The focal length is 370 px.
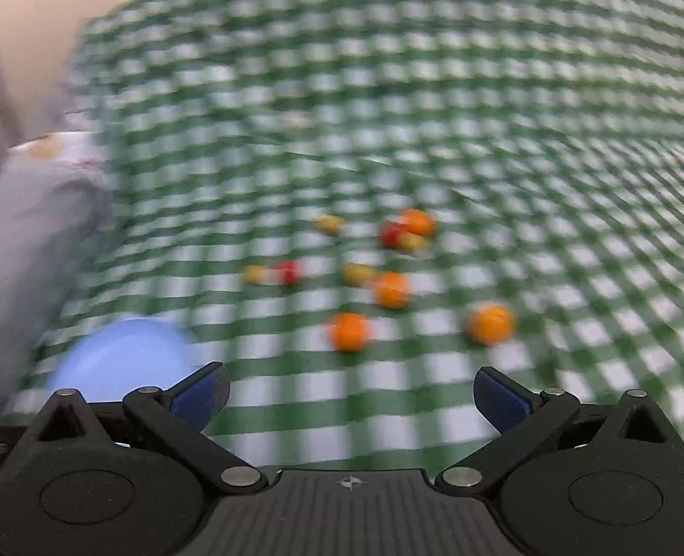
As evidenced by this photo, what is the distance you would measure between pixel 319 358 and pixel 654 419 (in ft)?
1.018

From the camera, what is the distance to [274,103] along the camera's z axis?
0.614 m

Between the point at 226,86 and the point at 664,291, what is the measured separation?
75.1cm

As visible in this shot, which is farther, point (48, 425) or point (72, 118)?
point (72, 118)

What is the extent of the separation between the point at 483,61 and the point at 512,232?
0.365 meters

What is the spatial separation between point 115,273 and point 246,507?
0.547m

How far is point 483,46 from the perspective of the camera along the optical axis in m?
0.567

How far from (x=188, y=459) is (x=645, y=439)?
0.329ft

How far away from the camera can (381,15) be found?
54.5 centimetres

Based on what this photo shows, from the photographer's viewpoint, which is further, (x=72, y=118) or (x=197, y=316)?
(x=72, y=118)

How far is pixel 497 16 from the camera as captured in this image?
0.535 m

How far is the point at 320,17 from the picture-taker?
21.36 inches

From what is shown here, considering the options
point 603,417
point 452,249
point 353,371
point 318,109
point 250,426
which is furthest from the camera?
point 318,109

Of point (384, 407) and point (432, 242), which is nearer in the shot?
point (384, 407)

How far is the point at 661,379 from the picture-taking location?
25.9 centimetres

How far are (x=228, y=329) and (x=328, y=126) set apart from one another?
41.8cm

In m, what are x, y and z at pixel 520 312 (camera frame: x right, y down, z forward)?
(0.187, 0.036, 0.363)

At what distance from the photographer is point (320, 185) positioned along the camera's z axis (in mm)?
602

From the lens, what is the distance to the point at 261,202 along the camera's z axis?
23.11 inches

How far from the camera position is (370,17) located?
1.791 feet

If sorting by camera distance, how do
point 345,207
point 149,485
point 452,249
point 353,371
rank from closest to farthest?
point 149,485
point 353,371
point 452,249
point 345,207

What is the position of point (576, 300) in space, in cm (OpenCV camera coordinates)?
(26.3, 2.5, 36.4)

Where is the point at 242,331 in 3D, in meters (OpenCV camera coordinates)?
(-0.107, 0.057, 0.392)
